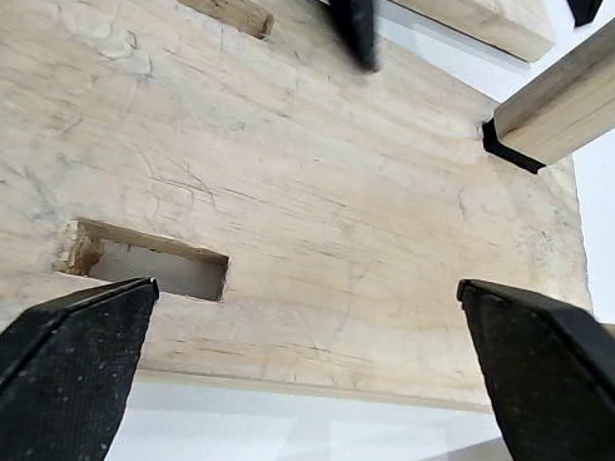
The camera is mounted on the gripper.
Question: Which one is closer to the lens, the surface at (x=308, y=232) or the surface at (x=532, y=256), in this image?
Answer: surface at (x=308, y=232)

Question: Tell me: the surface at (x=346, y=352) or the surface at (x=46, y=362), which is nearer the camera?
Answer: surface at (x=46, y=362)

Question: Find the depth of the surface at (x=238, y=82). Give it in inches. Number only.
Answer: 5.7

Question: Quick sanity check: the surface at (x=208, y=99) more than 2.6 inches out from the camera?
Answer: yep

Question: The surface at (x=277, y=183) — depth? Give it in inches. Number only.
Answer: 5.3

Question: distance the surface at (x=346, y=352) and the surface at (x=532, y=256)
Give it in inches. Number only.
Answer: 4.1

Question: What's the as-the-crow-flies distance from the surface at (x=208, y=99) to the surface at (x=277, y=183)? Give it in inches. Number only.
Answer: 1.5

